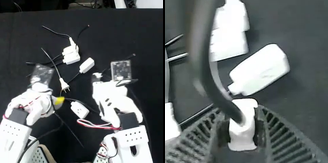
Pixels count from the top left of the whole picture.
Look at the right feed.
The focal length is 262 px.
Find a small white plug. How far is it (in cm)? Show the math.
Position in the image: (241, 132)
Edge pixels: (242, 151), (243, 99)
Size in pixels = sqrt((243 - 242)**2 + (151 - 99)**2) = 52 px
Actual size ~ 2.5 cm
Depth = focal length * actual size / size in pixels = 262 * 2.5 / 52 = 12.6 cm
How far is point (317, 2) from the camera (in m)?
0.282
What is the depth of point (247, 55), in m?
0.264
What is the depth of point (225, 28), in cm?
25.8
